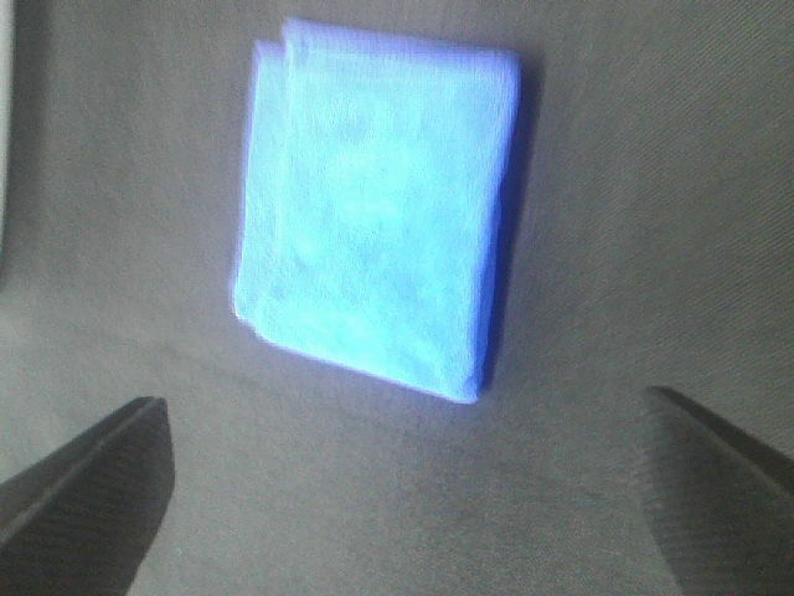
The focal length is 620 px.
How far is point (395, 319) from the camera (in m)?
0.324
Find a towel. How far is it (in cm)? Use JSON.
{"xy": [379, 133], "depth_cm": 32.7}
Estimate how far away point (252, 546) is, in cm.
40.0
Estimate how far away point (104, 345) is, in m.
0.452
